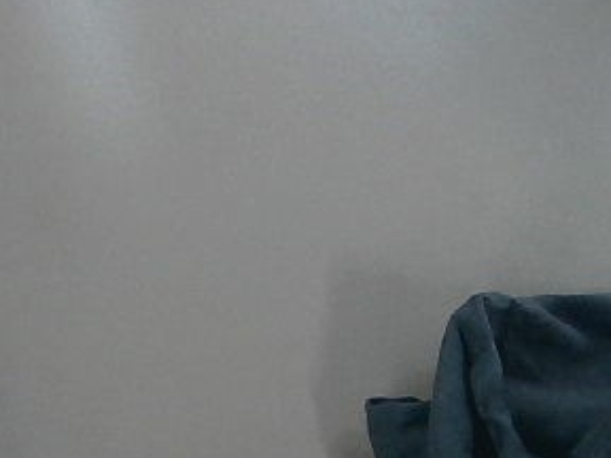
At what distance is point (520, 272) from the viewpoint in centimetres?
37.4

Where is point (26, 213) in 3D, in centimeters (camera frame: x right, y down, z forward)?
(-10.0, -0.5, 35.9)

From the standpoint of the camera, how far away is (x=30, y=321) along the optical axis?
13.61 inches

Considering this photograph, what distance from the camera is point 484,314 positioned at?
344 millimetres

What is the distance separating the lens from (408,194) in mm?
379

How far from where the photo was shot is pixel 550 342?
351 mm

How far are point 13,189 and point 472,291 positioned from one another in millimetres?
172

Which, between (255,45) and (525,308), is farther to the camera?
(255,45)

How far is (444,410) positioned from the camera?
32.7 centimetres

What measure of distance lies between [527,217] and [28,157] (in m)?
0.188

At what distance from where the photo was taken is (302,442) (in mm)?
342

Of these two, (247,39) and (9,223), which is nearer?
(9,223)

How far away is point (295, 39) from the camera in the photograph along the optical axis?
1.297 ft

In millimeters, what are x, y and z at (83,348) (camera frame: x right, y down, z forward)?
(-77, 42, 345)

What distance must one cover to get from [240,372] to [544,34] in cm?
18.8

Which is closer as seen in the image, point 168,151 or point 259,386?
point 259,386

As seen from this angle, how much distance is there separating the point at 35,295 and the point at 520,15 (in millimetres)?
224

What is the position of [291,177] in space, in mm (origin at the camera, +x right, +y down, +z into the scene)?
(-5, -19, 375)

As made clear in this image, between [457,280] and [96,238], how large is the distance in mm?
134

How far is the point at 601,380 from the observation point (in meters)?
0.352

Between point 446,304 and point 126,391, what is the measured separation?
121 millimetres
